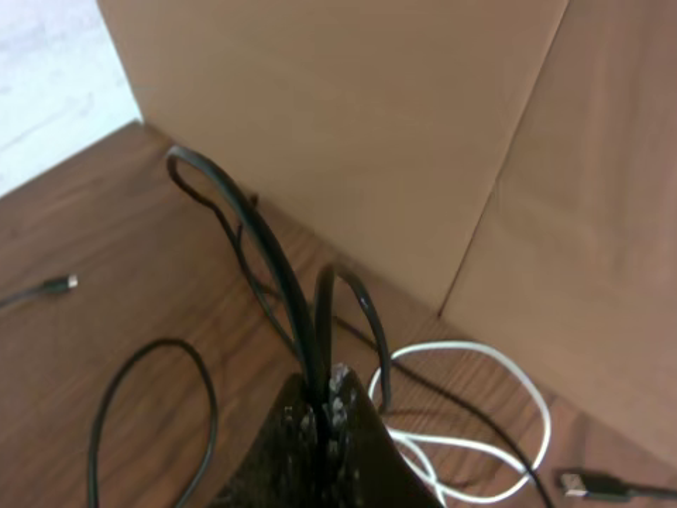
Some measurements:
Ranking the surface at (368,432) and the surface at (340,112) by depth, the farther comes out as the surface at (340,112).
